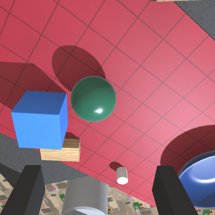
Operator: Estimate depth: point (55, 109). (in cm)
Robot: Close to 20.3 cm.
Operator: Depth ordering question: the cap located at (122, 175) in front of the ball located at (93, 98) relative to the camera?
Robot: no
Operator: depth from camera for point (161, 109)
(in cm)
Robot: I'd estimate 25.3 cm.
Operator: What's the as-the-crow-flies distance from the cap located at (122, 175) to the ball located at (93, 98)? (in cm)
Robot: Somewhere around 16.0 cm.
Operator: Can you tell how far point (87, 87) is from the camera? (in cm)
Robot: Depth: 19.1 cm.
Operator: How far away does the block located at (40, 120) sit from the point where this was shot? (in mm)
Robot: That's 198 mm.
